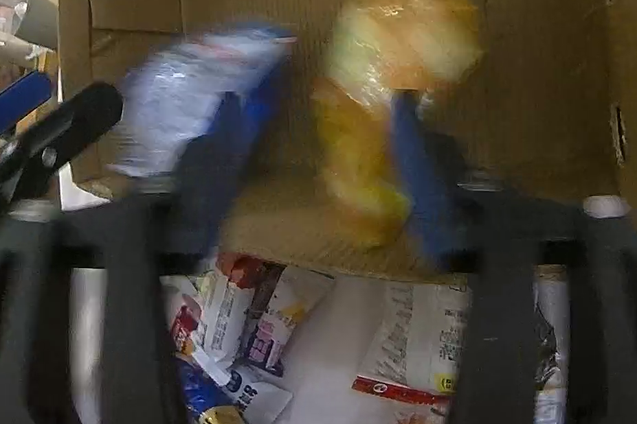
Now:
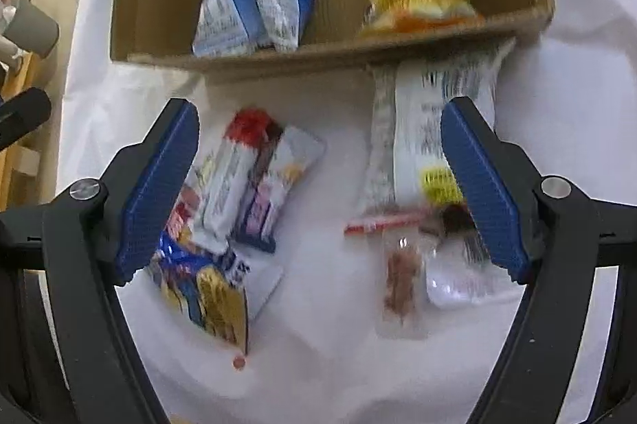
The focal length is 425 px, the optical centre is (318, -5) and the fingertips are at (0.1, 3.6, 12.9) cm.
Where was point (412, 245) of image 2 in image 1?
[423, 420]
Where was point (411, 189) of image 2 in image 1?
[424, 382]
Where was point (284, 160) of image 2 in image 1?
[284, 300]
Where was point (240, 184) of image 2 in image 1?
[237, 322]
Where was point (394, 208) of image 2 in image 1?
[405, 384]
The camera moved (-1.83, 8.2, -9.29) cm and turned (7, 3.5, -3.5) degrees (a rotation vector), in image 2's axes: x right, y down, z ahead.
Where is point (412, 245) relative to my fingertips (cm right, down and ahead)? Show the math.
In image 1: (423, 420)
Lens distortion: too large to triangulate
Estimated depth ≈ 18.4 cm
Right of the camera ≈ 4.8 cm
Down from the camera ≈ 12.7 cm
Offset = (right, down, depth) - fingertips = (4.8, 12.7, 18.4) - (0.1, 3.6, 12.9) = (4.7, 9.1, 5.5) cm
Between the fingers? no
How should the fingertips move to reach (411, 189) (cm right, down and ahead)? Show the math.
In image 1: (424, 382)
Lens distortion: too large to triangulate
Estimated depth ≈ 18.9 cm
Right of the camera ≈ 4.6 cm
Down from the camera ≈ 9.5 cm
Offset = (right, down, depth) - fingertips = (4.6, 9.5, 18.9) - (0.1, 3.6, 12.9) = (4.5, 5.9, 6.0) cm
Between the fingers? no
